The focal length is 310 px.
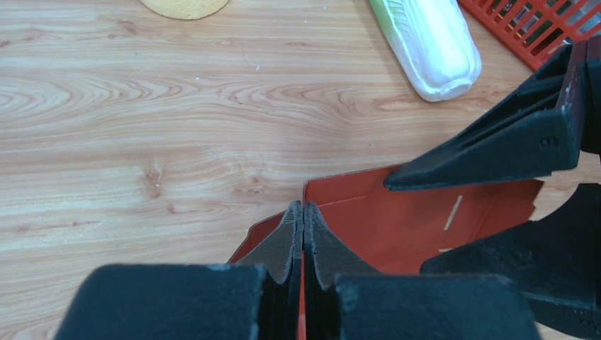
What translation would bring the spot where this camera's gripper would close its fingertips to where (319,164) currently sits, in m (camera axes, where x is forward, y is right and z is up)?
(0.155, 0.015, 0.026)

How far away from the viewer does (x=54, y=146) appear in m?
0.272

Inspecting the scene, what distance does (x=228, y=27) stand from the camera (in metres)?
0.347

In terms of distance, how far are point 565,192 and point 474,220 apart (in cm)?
21.3

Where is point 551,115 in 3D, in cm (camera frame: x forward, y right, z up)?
(10.2, 8.3, 1.9)

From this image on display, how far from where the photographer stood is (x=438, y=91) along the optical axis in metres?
0.315

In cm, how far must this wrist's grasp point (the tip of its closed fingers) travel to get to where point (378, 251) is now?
8.1

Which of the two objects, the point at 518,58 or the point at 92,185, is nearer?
the point at 92,185

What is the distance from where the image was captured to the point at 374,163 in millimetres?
313

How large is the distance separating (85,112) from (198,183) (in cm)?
13.0

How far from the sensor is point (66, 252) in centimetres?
24.5

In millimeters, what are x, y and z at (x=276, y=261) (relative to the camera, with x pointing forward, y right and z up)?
(80, -8, -23)

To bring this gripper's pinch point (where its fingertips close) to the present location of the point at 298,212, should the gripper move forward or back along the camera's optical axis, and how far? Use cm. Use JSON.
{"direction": "back", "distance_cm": 2.0}

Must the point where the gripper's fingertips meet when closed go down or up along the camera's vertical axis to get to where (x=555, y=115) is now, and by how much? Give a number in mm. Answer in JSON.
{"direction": "up", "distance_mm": 37}

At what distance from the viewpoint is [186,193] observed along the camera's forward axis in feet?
0.904

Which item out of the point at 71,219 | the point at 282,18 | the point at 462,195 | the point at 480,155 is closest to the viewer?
the point at 480,155

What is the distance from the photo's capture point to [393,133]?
0.330 metres

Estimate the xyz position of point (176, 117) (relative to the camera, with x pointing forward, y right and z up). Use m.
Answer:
(0.299, -0.127, 0.054)

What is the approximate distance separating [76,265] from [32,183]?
8.4 cm

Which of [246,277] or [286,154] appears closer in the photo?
[246,277]

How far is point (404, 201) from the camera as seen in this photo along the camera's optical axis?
0.183 m

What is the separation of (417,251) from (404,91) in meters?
0.206

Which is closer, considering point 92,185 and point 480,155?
point 480,155

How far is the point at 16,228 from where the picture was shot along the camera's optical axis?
0.807 feet

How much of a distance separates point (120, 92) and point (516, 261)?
348 millimetres

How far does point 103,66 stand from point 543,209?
1.582ft

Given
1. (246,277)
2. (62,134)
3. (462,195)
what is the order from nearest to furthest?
(246,277) < (462,195) < (62,134)
